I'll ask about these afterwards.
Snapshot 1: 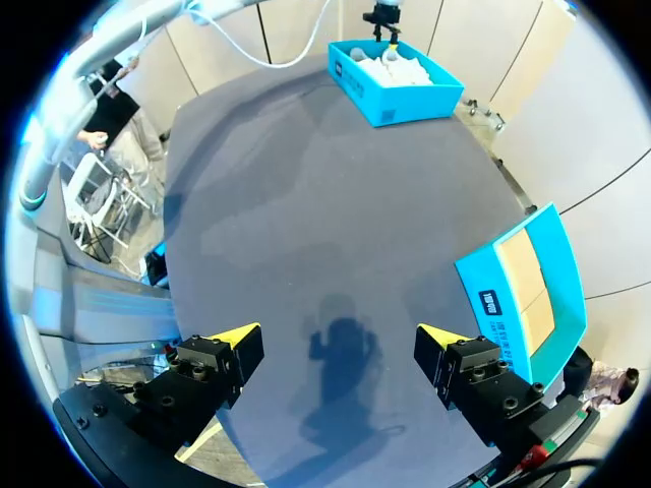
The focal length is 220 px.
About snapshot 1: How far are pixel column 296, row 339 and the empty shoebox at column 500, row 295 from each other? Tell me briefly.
approx 15.4 inches
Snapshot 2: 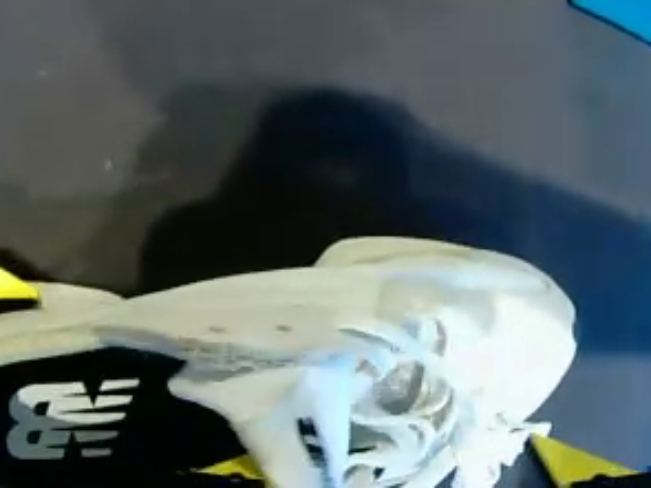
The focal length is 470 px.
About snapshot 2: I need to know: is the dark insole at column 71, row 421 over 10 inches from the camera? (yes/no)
no
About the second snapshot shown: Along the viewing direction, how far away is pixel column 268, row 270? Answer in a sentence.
It's roughly 8.2 inches from the lens.
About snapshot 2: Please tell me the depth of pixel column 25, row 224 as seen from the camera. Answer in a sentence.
The camera is 7.0 inches from pixel column 25, row 224.
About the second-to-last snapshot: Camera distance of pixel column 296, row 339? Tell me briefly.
About 15.1 inches.
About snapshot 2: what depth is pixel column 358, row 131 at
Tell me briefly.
Estimated at 8.9 inches.
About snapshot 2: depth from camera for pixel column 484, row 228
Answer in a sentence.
Its depth is about 9.6 inches.
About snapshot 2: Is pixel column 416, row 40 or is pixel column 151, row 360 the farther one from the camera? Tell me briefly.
Pixel column 416, row 40, I'd say.
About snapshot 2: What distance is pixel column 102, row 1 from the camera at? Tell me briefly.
About 7.5 inches from the camera.
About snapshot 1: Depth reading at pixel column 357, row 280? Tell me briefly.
Maybe 16.4 inches.
